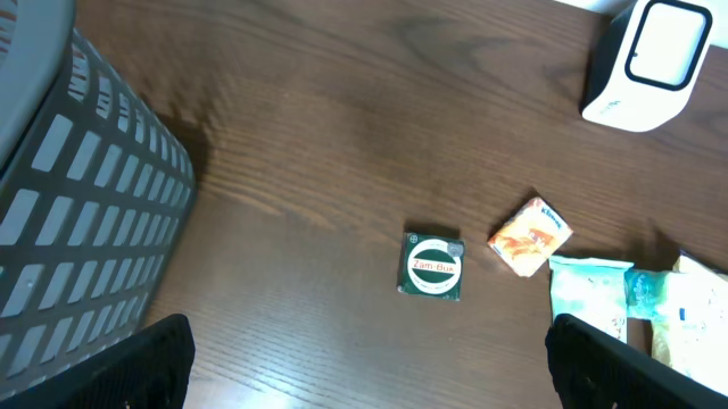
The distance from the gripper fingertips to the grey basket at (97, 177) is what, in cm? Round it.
The fingertips are 20cm from the grey basket.

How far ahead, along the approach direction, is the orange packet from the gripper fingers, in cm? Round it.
Something like 27cm.

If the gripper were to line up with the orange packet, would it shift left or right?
Right, judging by the image.

